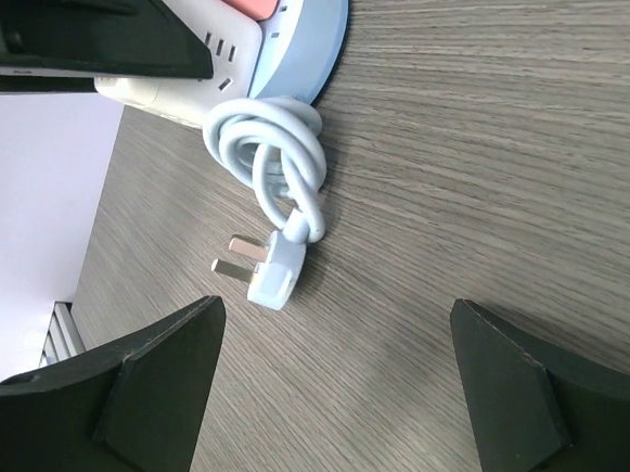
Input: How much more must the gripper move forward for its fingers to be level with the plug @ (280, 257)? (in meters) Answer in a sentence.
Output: Only counting the approach direction, the plug @ (280, 257) is forward of the fingertip plane by 0.047 m.
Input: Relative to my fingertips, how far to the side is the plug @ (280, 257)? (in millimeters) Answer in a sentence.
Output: The side-to-side move that centers the gripper on the plug @ (280, 257) is 27 mm left.
